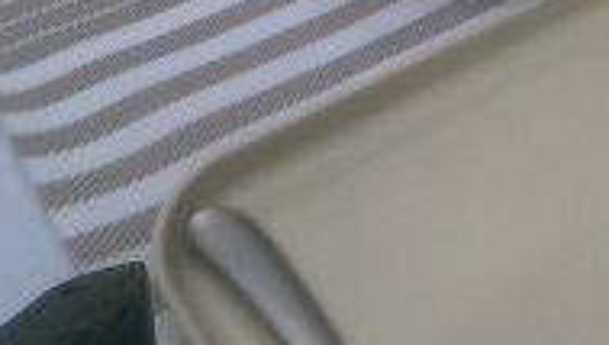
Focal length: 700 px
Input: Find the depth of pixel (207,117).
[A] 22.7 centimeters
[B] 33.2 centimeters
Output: A
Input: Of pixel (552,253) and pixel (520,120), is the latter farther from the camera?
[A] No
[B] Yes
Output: B
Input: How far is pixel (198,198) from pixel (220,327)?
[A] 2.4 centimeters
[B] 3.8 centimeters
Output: B
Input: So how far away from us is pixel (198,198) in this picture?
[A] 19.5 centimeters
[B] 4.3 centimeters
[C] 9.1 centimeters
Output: A
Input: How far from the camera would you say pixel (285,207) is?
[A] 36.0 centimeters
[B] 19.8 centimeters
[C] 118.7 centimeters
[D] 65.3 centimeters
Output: B
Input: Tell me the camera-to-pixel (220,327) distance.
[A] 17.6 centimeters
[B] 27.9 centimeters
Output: A
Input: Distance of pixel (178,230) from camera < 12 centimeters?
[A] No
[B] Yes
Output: A
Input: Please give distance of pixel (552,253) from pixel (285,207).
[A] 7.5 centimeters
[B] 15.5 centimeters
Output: A
